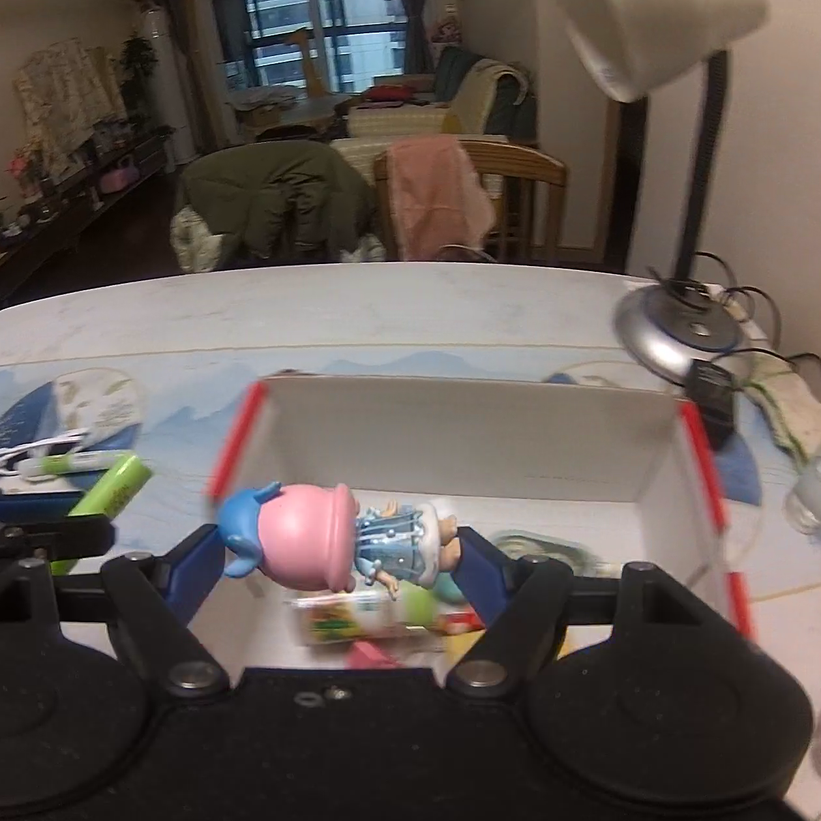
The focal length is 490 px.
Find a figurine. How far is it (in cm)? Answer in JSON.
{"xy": [304, 536], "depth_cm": 12.3}
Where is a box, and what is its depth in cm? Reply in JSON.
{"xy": [612, 471], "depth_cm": 30.4}
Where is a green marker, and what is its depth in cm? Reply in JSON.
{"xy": [108, 498], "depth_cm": 18.2}
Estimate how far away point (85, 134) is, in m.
2.989
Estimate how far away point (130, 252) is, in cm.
281.8
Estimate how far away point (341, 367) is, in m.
0.476
